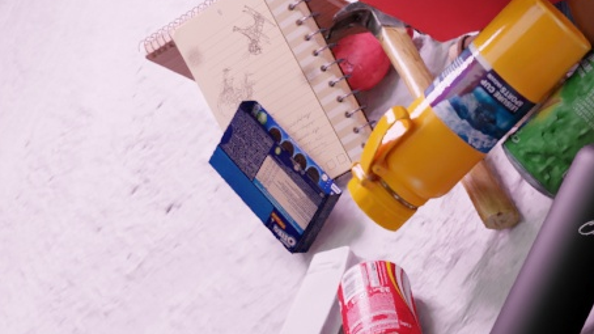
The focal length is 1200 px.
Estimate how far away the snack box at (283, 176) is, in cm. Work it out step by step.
Edges: (227, 127), (322, 227)
Physical span parallel to the image plane ≈ 14.0 cm
Apparent span = √((322 − 227)² + (227 − 127)²) = 138 px
Depth = focal length × physical span / apparent span = 1200 × 14.0 / 138 = 121.7 cm
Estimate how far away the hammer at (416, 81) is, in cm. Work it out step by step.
Edges: (343, 7), (521, 220)
Physical span parallel to the image plane ≈ 26.3 cm
Apparent span = √((521 − 343)² + (220 − 7)²) = 278 px
Depth = focal length × physical span / apparent span = 1200 × 26.3 / 278 = 113.5 cm
